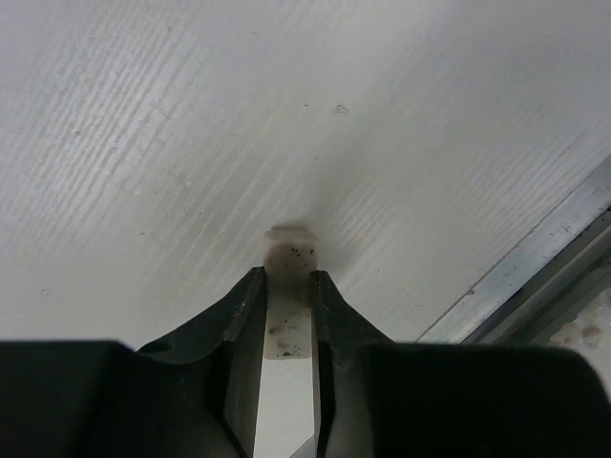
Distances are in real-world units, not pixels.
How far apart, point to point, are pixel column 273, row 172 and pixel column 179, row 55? 4.9 centimeters.
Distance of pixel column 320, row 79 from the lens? 12.7 centimeters.
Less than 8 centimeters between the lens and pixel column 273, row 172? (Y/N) N.
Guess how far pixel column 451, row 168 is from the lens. 14.1 centimeters.
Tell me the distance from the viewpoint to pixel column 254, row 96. 12.8 centimeters.
